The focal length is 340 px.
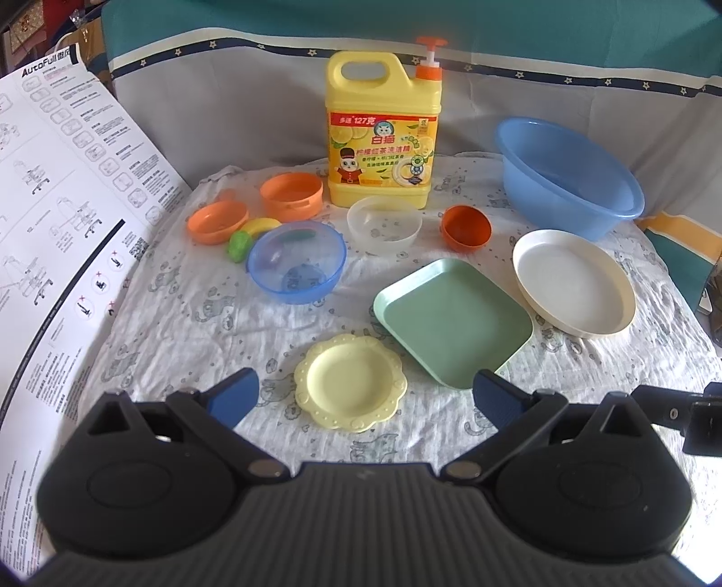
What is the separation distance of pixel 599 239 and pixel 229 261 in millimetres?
558

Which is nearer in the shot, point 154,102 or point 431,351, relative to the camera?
point 431,351

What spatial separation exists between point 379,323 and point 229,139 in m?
0.479

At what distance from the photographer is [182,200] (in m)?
0.596

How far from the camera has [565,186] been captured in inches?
21.37

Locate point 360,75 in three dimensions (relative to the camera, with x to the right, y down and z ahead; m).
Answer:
(-0.005, -0.315, 0.423)

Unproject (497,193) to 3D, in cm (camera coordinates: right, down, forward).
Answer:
(22.9, -16.4, 52.9)

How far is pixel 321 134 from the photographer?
55.6cm

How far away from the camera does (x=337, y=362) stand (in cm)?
30.8

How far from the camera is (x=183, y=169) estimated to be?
0.604 metres

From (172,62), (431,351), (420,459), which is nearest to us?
(420,459)

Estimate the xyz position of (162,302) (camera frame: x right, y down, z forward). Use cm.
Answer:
(-24.9, 1.7, 36.1)

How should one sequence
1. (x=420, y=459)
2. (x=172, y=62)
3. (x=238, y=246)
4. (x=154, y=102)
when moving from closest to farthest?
(x=420, y=459) < (x=238, y=246) < (x=172, y=62) < (x=154, y=102)

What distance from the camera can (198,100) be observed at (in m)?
0.508

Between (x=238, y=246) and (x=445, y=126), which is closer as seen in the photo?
(x=238, y=246)

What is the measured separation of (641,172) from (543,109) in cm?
26.0

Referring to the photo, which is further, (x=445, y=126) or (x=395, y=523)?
(x=445, y=126)

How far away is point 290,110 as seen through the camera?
0.525 meters

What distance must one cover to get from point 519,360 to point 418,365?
107mm

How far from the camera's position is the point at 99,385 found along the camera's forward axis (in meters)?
0.275

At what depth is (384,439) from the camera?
0.843 feet

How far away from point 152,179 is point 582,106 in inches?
32.64

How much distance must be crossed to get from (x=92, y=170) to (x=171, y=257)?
9.54 inches
